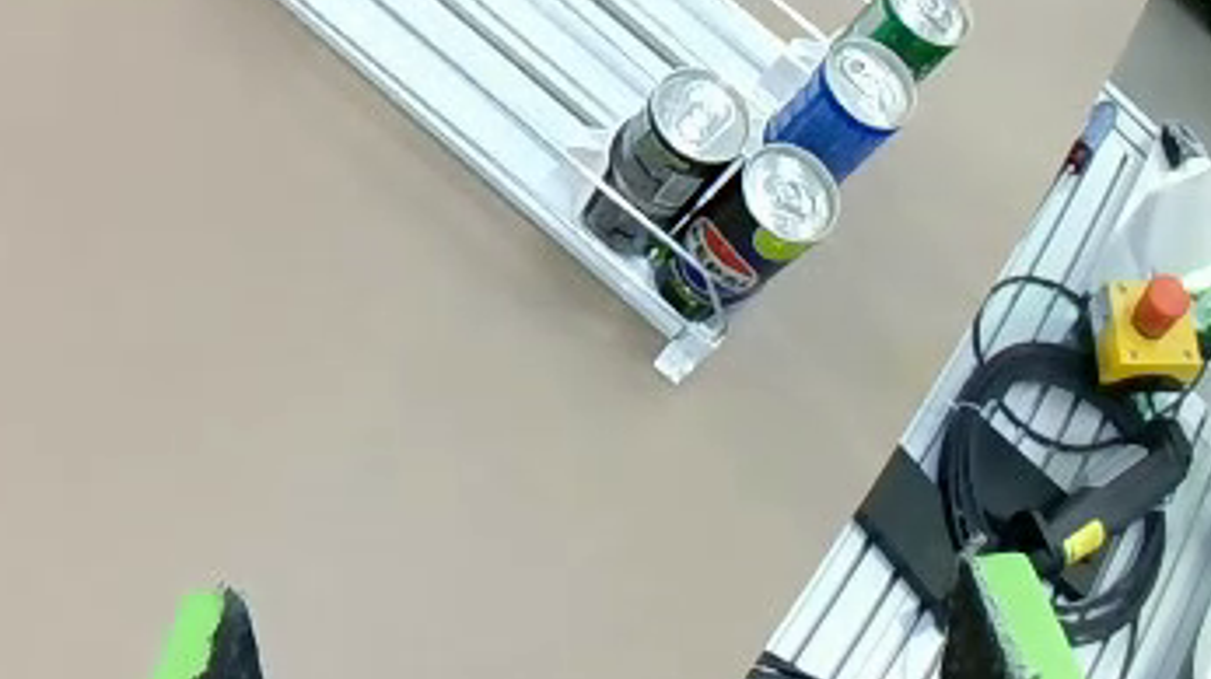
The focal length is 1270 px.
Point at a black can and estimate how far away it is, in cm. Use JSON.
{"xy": [677, 141], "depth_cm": 58.3}
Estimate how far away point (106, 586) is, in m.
0.55
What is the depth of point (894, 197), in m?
0.77
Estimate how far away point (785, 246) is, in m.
0.58
